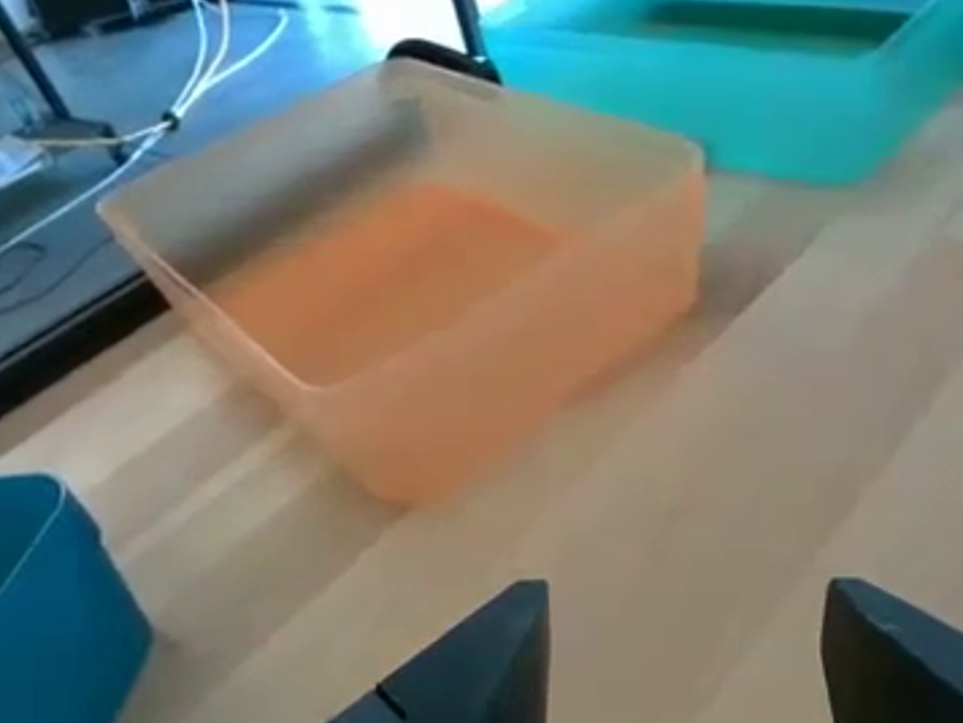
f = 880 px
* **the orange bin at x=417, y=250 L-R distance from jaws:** Left by 11.2 cm.
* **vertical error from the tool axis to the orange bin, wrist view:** Up by 1.1 cm.
